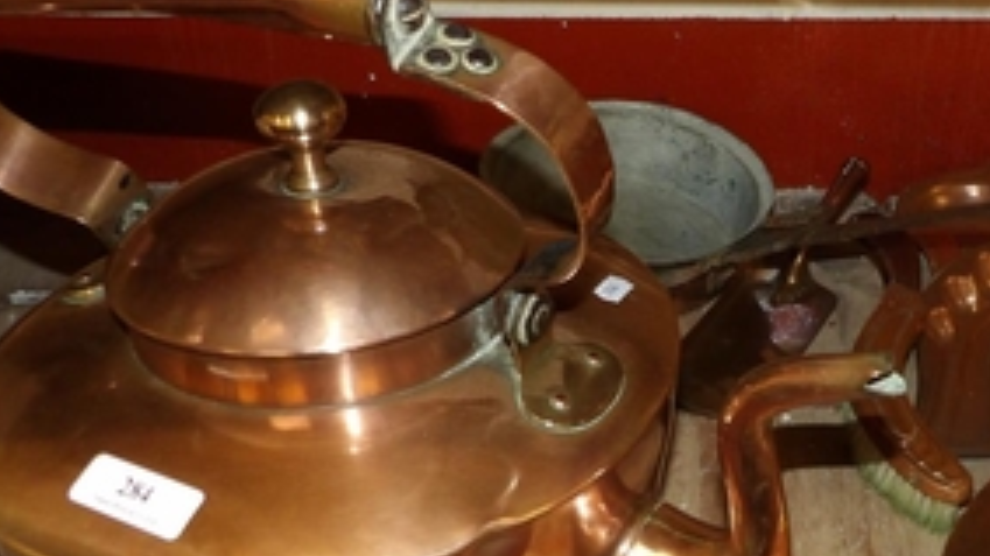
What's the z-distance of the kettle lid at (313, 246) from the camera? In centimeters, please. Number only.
62.4
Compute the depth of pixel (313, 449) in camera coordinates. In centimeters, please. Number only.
62.7
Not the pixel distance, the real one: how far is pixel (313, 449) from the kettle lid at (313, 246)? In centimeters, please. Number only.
6.8
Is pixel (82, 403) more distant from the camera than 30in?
no
